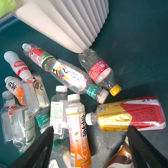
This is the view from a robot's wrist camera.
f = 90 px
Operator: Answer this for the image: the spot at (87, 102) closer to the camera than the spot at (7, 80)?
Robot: Yes
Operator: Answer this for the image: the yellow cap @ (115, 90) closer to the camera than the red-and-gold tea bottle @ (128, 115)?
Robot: No
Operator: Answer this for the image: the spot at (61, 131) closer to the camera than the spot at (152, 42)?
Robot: No
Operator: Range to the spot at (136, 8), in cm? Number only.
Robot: 27.6
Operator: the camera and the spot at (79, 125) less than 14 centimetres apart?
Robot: No
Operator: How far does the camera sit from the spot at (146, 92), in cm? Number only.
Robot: 24.9
